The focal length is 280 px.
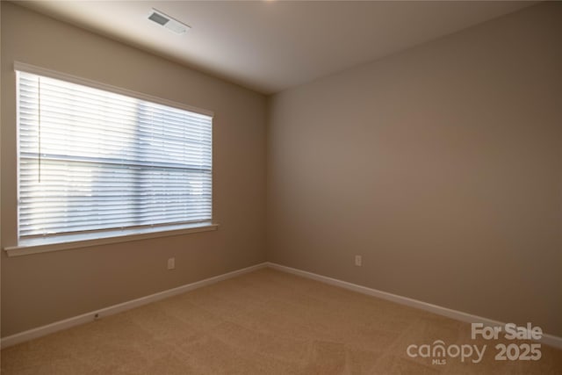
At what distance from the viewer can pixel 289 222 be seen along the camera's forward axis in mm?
4043

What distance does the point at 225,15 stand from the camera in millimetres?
2324

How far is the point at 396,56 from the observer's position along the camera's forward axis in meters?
2.98

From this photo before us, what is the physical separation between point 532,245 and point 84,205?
12.8 ft

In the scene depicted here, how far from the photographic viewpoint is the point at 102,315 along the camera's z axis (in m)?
2.59

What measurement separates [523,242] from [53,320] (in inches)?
158

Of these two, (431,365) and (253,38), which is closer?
(431,365)

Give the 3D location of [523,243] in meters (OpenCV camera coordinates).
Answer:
(2.01, 0.47, 2.28)

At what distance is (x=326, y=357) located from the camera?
2014mm

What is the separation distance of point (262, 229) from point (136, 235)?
1.89 meters

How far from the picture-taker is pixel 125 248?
109 inches

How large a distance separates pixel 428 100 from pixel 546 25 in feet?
3.08

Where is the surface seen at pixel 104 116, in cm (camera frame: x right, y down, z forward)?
(-172, -69, 268)

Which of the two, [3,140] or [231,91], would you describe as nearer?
[3,140]

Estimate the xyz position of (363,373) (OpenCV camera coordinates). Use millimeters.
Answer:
(557, 1249, 1846)

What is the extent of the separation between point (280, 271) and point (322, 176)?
1.57m

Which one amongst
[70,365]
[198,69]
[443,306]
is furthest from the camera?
[198,69]

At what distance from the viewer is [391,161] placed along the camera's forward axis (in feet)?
9.94

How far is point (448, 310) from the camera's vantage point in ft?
8.63

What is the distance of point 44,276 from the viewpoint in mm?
2307

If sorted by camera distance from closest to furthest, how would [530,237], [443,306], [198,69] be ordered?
1. [530,237]
2. [443,306]
3. [198,69]

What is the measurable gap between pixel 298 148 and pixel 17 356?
3.40 m

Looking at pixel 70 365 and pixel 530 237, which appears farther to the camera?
pixel 530 237
